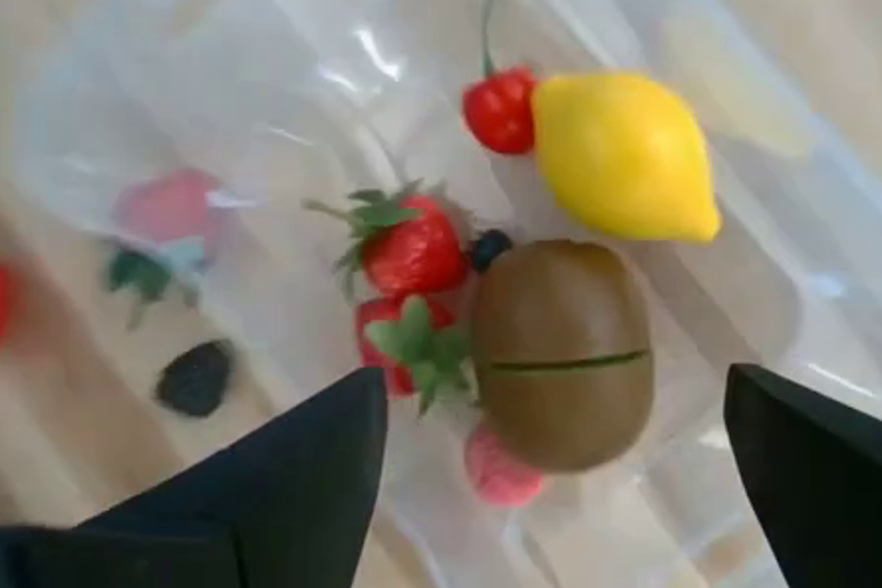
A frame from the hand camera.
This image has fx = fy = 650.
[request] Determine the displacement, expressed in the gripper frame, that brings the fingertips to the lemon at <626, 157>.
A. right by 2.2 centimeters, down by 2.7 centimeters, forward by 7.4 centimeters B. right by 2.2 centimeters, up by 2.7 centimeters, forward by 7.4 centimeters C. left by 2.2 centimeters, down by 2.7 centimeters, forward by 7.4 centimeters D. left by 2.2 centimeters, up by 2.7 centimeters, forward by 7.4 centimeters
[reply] B.
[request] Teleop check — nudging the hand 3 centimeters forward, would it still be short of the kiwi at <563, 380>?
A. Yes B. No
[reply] A.
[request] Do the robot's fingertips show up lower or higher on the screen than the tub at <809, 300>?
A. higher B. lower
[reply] B.
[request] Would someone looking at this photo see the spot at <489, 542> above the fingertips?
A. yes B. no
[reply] B.
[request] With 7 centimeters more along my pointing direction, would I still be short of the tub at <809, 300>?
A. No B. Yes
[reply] B.
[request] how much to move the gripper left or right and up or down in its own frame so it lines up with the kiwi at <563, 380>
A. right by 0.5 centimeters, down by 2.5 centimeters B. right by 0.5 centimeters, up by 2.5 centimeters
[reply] A.
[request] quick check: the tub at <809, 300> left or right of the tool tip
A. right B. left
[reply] A.
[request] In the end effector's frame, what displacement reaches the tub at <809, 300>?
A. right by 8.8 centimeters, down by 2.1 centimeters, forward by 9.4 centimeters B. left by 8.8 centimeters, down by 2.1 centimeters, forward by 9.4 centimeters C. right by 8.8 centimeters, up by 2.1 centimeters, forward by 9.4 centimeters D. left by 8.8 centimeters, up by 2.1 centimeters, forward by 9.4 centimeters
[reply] A.
